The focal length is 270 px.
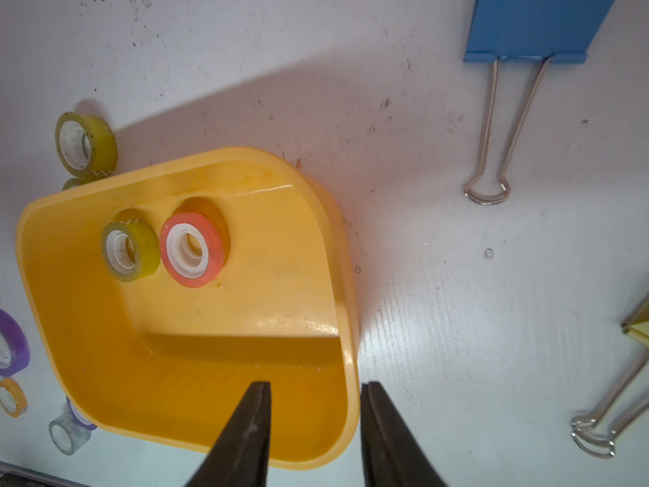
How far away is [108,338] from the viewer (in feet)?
0.810

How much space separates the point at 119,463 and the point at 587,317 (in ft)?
1.603

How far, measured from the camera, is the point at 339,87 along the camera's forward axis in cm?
16.8

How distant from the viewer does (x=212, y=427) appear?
18.7 centimetres

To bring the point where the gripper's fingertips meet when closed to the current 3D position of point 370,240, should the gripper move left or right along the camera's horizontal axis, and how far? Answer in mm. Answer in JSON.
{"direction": "right", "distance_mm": 30}

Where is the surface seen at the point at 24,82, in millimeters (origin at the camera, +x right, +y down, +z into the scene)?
(-281, -140, 253)

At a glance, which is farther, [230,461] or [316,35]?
[316,35]

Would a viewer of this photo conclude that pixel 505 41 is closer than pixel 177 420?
Yes

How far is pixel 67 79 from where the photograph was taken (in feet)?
0.776

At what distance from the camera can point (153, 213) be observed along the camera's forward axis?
0.763 feet

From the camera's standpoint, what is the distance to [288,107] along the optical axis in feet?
0.593

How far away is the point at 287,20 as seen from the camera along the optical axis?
0.170 m

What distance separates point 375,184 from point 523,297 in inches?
4.21

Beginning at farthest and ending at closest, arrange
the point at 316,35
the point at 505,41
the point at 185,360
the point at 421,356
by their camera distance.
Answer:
the point at 185,360
the point at 421,356
the point at 316,35
the point at 505,41

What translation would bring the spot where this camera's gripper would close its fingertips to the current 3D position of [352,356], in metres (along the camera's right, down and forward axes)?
(0.013, -0.001, 0.033)

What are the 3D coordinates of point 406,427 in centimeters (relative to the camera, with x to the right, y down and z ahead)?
(2.2, 4.6, 7.4)

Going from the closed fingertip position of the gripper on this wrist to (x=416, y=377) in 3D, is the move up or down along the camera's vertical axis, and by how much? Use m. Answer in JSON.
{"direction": "down", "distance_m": 0.037}

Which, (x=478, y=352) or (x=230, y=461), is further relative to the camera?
(x=478, y=352)

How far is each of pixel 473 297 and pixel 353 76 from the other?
0.478 ft

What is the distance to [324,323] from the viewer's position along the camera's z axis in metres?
0.203

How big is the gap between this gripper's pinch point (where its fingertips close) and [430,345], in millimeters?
113

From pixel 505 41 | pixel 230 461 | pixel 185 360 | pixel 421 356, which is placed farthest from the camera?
pixel 185 360

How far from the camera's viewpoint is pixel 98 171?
0.758 feet

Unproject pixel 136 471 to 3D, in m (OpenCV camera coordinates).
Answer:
(-0.227, 0.257, 0.328)

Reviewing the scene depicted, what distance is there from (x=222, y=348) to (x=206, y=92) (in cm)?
19.2

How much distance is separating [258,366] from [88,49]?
28.1cm

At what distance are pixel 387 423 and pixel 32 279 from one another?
271 mm
